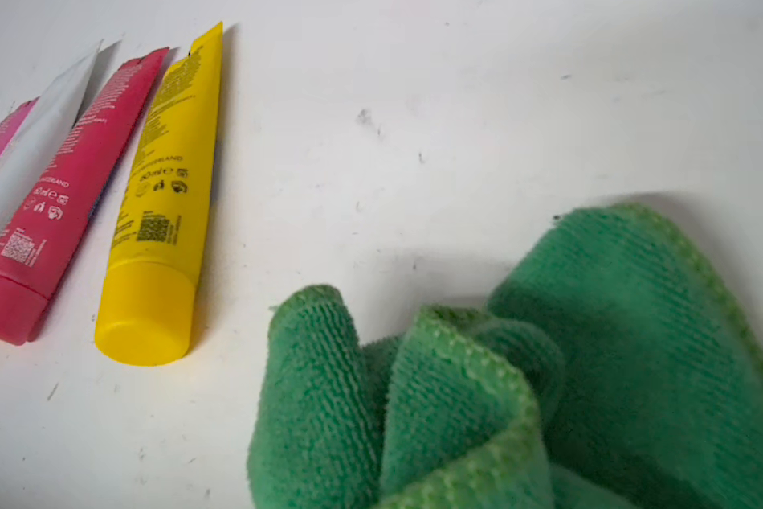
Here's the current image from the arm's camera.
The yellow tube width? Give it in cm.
About 2.6 centimeters.
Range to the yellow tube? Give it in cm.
About 16.2 centimeters.
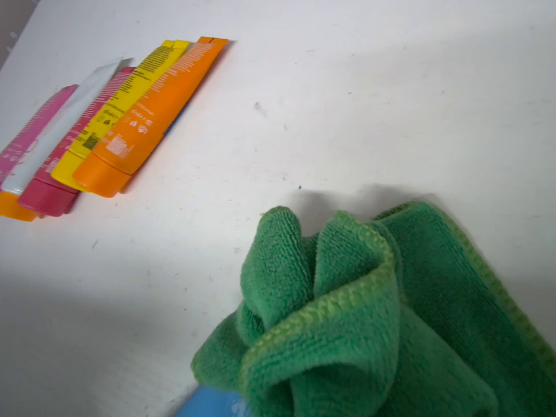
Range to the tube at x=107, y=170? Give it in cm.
About 15.8 centimeters.
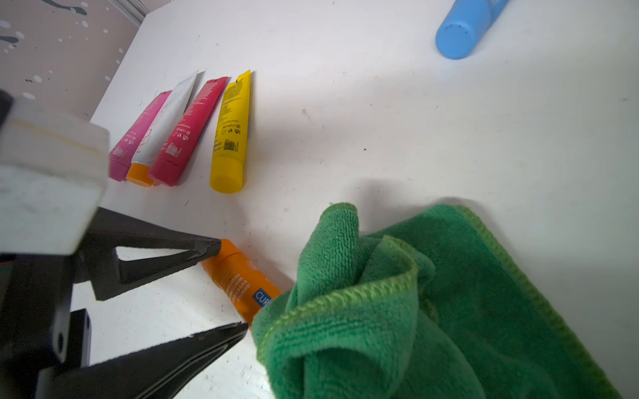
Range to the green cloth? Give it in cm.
About 6.0 centimeters.
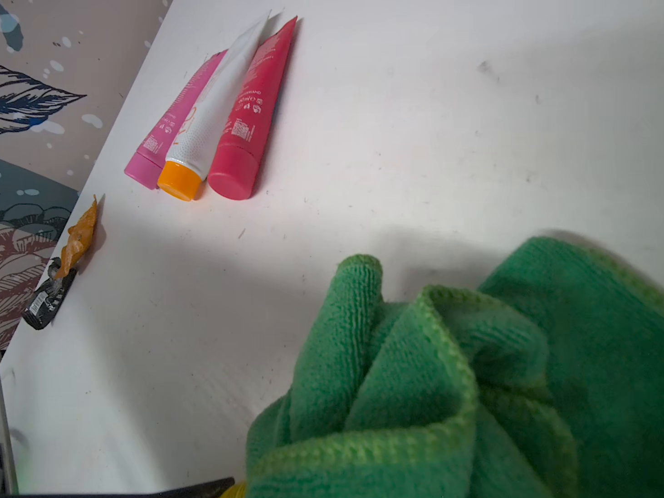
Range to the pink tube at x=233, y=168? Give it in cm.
About 16.7 centimeters.
